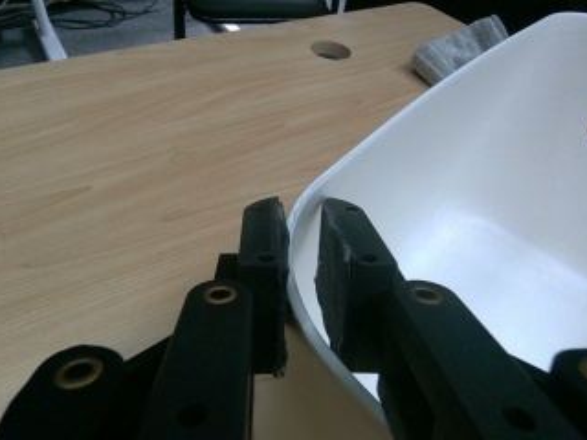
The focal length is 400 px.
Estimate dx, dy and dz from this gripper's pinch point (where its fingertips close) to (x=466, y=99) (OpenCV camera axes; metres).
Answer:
(0.092, -0.072, 0.106)

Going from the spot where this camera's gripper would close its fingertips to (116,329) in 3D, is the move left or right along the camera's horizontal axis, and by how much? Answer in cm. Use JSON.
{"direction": "left", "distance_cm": 10.0}

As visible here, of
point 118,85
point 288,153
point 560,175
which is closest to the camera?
point 560,175

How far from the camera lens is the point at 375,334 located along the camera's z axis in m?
0.080

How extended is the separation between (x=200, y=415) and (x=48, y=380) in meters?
0.023

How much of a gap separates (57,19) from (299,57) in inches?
69.10

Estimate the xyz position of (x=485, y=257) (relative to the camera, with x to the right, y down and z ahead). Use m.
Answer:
(0.127, 0.025, 0.276)

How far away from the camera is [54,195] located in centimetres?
27.3

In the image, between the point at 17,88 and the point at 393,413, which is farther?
the point at 17,88

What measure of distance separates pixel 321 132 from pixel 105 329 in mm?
245

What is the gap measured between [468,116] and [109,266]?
23.2 cm

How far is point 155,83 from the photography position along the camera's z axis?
0.384 m

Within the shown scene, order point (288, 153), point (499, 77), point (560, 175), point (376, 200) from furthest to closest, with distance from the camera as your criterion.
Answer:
point (288, 153) → point (560, 175) → point (499, 77) → point (376, 200)

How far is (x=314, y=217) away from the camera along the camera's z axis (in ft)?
0.434

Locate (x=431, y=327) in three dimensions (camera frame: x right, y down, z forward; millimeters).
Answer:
(21, 17, 63)

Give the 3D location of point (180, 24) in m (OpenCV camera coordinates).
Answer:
(-0.294, -0.508, 1.010)

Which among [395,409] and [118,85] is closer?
[395,409]

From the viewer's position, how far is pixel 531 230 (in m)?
0.285

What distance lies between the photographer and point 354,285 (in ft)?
0.254

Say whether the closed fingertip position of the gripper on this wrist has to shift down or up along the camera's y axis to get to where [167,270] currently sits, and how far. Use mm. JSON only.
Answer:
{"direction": "down", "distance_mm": 24}

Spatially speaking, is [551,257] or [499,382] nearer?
[499,382]

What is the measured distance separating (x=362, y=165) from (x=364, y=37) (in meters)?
0.421

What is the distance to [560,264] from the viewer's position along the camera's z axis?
0.917ft

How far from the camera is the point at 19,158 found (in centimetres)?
29.1

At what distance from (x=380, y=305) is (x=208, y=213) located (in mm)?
222

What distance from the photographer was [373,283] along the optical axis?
7.7cm

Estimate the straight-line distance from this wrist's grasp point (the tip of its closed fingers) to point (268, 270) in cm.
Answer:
3.8
